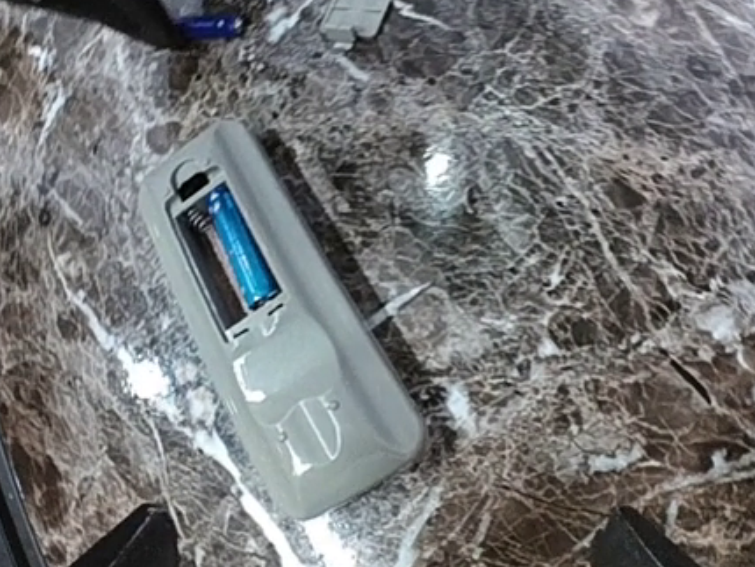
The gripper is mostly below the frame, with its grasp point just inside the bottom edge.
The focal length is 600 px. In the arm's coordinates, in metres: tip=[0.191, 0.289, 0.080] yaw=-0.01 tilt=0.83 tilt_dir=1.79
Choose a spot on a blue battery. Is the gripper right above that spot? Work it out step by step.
Blue battery: at (241, 250)
Going straight down, the gripper lands at: (450, 506)
Error right in the image ≈ -0.060 m
Error up in the image ≈ 0.075 m
Image right, in the arm's axes = (cos(yaw), sin(yaw)) = (cos(-0.01), sin(-0.01)) = (1.000, -0.010)
Image up, in the arm's axes = (-sin(yaw), cos(yaw)) = (0.010, 1.000)
Move = error right · image right + error up · image up = -0.060 · (1.000, -0.010) + 0.075 · (0.010, 1.000) = (-0.059, 0.076) m
Goal = tip + move = (0.191, 0.289) + (-0.059, 0.076) = (0.132, 0.365) m
Distance to move = √((-0.059)² + 0.076²) = 0.096 m
Lined up (within 0.02 m)? 0.096 ≥ 0.02, so no
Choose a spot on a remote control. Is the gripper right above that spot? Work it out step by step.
Remote control: at (301, 385)
Going straight down, the gripper lands at: (450, 506)
Error right in the image ≈ -0.037 m
Error up in the image ≈ 0.035 m
Image right, in the arm's axes = (cos(yaw), sin(yaw)) = (cos(-0.01), sin(-0.01)) = (1.000, -0.010)
Image up, in the arm's axes = (-sin(yaw), cos(yaw)) = (0.010, 1.000)
Move = error right · image right + error up · image up = -0.037 · (1.000, -0.010) + 0.035 · (0.010, 1.000) = (-0.037, 0.035) m
Goal = tip + move = (0.191, 0.289) + (-0.037, 0.035) = (0.154, 0.324) m
Distance to move = √((-0.037)² + 0.035²) = 0.051 m
Lined up (within 0.02 m)? 0.051 ≥ 0.02, so no
